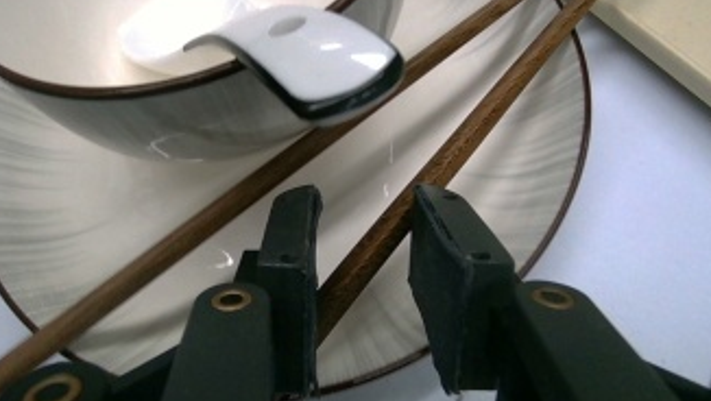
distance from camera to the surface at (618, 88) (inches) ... 6.5
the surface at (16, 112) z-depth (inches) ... 5.8
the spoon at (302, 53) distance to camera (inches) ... 2.7
